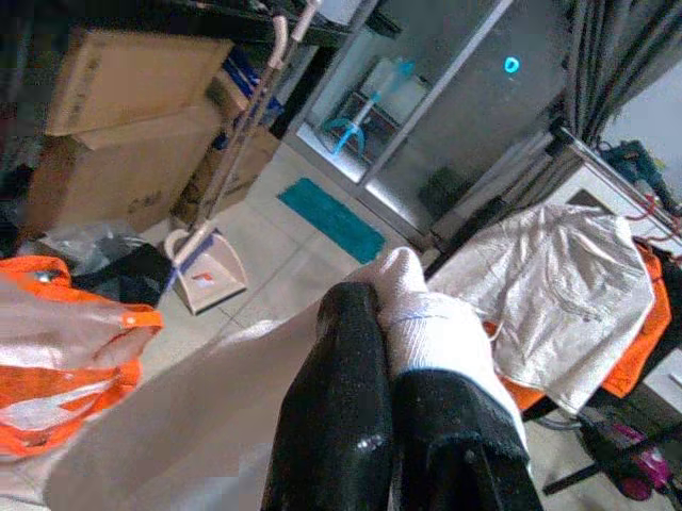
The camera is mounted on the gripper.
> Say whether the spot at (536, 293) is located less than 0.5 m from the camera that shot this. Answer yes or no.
no
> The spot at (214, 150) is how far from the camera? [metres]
1.260 m
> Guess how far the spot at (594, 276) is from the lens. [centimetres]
102.1 cm
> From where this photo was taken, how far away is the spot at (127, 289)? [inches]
37.8 in
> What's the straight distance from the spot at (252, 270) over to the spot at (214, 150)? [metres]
0.405 m
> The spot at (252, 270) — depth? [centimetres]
144.1 cm
